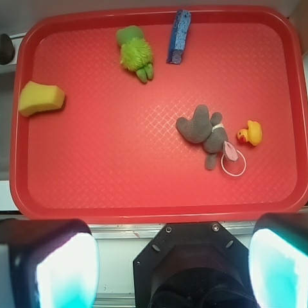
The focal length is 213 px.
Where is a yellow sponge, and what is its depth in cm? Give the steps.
Pixel: (42, 98)
Opposite edges: (19, 97), (63, 105)
Size in pixels = sqrt((63 - 19)^2 + (105 - 97)^2) = 45 px
Actual size ≈ 6.4 cm
Distance = focal length * actual size / size in pixels = 213 * 6.4 / 45 = 30.3 cm
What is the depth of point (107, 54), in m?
0.320
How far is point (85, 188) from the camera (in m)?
0.301
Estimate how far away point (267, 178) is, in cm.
29.6
